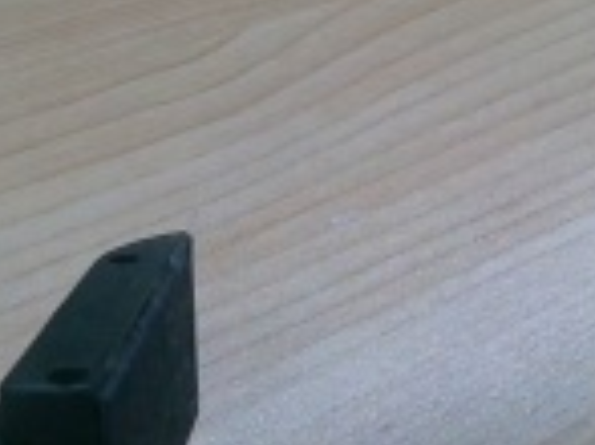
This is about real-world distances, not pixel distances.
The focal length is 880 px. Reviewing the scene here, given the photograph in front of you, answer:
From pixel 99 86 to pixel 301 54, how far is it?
42 millimetres

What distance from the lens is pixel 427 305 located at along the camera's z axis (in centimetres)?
14.5

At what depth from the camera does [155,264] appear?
0.09m

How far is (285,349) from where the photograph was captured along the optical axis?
14.1 centimetres

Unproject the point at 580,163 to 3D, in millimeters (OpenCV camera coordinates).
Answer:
(53, -11, 164)

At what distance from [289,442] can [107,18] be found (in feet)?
0.36

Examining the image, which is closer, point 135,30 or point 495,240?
point 495,240

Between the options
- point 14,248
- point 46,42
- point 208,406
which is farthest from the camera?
point 46,42

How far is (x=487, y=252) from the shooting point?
151 millimetres

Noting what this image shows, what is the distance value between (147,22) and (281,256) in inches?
2.81

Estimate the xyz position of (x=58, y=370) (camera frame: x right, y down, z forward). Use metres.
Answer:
(-0.020, 0.012, 0.073)

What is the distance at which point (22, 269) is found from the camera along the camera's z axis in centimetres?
15.3

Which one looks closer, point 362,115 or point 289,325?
point 289,325

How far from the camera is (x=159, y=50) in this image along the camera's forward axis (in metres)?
0.19

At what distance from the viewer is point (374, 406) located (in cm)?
13.4

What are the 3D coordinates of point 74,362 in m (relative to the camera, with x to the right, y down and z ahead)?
(-0.019, 0.012, 0.074)

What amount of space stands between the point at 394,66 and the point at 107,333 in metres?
0.12

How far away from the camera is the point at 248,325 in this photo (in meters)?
0.14

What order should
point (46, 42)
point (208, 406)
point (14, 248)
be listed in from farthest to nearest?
1. point (46, 42)
2. point (14, 248)
3. point (208, 406)

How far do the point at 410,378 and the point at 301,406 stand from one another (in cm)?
1.8

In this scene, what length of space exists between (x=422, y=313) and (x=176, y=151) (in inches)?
2.28

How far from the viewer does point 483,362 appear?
0.14 m

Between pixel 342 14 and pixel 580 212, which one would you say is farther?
pixel 342 14
